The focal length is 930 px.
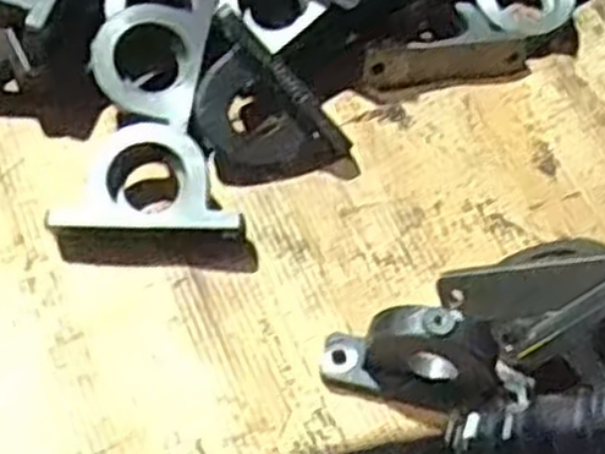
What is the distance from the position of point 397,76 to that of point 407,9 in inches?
2.31

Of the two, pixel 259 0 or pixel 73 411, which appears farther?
pixel 259 0

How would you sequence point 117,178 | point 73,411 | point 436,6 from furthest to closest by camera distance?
point 436,6 → point 117,178 → point 73,411

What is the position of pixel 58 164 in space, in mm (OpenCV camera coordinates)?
(-205, -52, 794)

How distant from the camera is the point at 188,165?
75.0 cm

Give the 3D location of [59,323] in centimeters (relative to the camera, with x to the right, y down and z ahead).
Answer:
(-18.4, 7.4, 71.2)

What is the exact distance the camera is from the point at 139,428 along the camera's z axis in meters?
0.67

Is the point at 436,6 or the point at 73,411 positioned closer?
the point at 73,411

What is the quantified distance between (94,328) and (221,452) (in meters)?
0.14

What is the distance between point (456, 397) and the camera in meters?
0.66

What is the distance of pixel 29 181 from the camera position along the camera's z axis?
31.01 inches

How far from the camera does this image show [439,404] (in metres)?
0.66

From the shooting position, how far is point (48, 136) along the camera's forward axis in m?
0.81

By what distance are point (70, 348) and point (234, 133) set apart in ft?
0.74

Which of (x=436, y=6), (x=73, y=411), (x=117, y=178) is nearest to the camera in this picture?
(x=73, y=411)

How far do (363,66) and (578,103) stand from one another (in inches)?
8.08

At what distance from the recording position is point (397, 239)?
0.76 meters

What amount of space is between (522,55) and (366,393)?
373 millimetres

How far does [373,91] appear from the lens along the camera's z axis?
0.83m

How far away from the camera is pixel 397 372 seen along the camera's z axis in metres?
0.67

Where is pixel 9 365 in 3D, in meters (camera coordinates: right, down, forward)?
(-0.217, 0.102, 0.695)

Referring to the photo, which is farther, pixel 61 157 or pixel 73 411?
pixel 61 157

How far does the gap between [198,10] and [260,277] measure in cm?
23.5
